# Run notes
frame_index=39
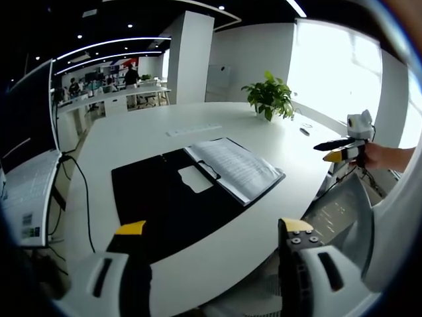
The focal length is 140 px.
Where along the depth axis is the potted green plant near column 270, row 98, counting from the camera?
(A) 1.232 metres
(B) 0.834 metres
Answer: (B)
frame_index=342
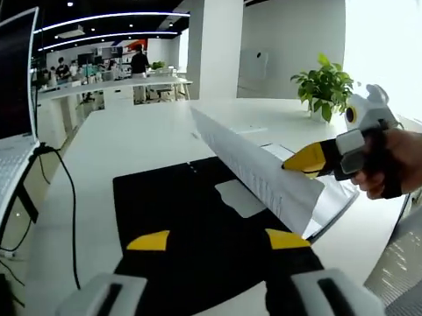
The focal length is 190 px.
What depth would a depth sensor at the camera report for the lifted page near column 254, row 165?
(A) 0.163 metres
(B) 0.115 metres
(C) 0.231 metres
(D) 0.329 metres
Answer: (C)
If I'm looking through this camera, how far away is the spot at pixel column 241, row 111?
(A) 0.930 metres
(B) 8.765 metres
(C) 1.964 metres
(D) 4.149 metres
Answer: (A)
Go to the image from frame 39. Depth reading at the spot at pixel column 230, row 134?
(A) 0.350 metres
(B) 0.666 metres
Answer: (B)
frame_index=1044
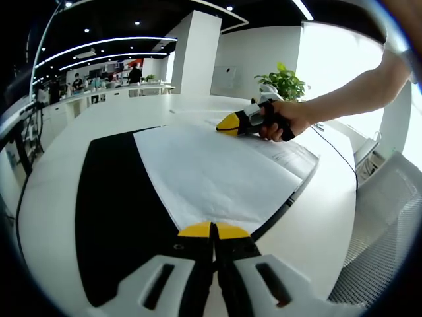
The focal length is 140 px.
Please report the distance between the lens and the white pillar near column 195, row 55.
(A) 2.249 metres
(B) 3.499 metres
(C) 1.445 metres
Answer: (A)
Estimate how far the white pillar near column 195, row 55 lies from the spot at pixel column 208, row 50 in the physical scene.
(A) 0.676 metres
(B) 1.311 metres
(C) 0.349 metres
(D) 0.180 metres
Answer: (C)
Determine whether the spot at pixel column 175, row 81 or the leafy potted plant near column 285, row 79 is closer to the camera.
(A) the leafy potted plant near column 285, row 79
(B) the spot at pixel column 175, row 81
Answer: (A)
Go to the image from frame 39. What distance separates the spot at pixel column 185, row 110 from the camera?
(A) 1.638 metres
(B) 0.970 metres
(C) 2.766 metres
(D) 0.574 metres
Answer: (B)
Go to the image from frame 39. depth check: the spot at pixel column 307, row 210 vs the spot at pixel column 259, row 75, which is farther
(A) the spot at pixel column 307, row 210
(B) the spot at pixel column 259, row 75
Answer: (B)
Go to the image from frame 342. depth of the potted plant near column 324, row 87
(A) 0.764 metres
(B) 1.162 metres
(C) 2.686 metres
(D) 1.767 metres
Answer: (A)
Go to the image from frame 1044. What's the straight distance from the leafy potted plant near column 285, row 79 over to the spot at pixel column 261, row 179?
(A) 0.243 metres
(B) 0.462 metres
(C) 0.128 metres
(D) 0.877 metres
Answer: (D)
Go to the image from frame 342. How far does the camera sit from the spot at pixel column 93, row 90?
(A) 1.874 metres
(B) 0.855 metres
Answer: (A)
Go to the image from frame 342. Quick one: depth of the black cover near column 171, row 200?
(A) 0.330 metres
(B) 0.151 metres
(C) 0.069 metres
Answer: (A)
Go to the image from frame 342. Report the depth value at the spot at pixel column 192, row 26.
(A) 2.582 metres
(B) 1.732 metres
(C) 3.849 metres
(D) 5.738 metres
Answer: (A)
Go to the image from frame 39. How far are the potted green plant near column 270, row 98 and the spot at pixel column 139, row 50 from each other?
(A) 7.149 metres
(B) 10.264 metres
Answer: (A)
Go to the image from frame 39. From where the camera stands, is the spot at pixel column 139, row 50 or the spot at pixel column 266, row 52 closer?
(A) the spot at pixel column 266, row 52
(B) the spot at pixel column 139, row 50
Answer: (A)
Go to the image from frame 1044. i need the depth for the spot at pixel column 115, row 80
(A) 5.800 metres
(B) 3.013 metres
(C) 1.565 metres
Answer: (B)
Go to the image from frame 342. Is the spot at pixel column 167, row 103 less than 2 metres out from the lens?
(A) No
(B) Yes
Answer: (B)
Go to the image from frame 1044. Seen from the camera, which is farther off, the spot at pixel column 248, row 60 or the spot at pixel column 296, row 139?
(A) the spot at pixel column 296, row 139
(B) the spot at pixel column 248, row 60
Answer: (B)
